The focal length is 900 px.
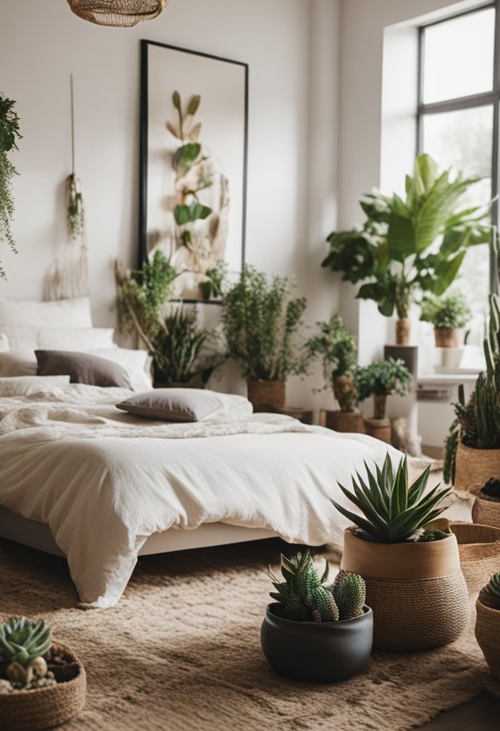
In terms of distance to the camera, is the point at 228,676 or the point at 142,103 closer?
the point at 228,676

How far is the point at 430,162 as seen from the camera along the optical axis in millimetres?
6786

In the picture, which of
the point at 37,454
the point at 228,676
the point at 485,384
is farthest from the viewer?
the point at 485,384

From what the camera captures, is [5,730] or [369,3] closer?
[5,730]

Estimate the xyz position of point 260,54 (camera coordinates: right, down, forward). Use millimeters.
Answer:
(81, -2515, 7233)

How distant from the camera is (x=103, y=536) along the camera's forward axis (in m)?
3.03

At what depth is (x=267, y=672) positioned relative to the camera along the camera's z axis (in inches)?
98.7

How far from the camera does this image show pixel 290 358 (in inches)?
290

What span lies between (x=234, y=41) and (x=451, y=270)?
2490 mm

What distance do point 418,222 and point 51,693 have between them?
5221mm

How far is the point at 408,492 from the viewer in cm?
278

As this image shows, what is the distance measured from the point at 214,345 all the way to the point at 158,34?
93.0 inches

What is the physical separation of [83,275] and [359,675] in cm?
435

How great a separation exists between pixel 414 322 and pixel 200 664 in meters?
5.19

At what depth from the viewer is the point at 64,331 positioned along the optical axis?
18.5 feet

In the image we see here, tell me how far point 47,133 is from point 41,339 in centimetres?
156

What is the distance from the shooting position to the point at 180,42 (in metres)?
6.76

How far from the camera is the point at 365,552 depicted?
2693 millimetres

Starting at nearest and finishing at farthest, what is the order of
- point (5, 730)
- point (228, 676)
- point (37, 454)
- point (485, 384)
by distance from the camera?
1. point (5, 730)
2. point (228, 676)
3. point (37, 454)
4. point (485, 384)

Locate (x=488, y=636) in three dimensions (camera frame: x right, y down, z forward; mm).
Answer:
(637, 723, 2407)

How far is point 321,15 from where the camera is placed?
295 inches

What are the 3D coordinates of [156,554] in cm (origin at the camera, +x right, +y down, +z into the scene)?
(-40, 81, 385)

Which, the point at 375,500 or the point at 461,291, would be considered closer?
the point at 375,500
